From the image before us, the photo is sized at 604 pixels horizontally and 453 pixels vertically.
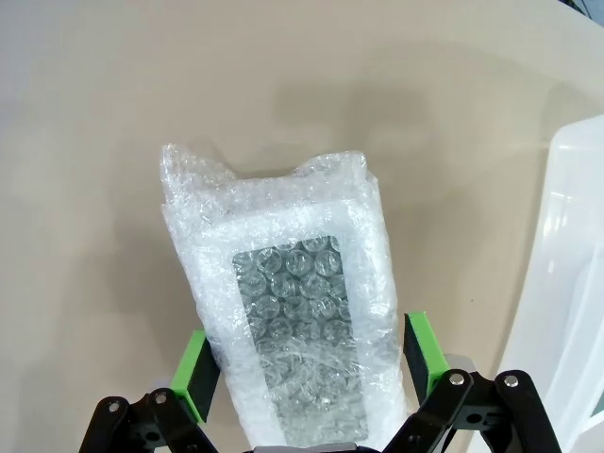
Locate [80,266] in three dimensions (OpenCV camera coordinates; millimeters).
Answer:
(-135, 21, 175)

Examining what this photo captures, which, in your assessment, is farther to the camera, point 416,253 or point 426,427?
point 416,253

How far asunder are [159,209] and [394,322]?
5.12 inches

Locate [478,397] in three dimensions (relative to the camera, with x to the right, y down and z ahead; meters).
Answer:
(0.054, 0.051, 0.088)

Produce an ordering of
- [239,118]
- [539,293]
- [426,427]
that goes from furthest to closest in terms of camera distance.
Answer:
[539,293], [239,118], [426,427]

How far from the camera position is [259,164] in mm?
171

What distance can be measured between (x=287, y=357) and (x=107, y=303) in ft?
0.402

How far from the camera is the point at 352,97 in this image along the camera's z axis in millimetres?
167

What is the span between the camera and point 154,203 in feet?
0.562

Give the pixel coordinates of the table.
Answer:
[113,113]

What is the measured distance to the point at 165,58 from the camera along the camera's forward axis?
0.513 ft

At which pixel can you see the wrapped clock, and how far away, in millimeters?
[292,331], 130 millimeters

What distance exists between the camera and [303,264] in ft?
0.410

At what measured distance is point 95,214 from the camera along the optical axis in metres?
0.170

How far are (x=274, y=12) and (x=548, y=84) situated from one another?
177 millimetres

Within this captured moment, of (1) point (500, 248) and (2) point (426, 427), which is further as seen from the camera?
(1) point (500, 248)

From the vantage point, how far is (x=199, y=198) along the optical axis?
12.3 cm

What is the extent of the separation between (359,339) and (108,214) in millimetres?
147

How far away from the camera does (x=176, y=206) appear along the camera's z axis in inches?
4.85
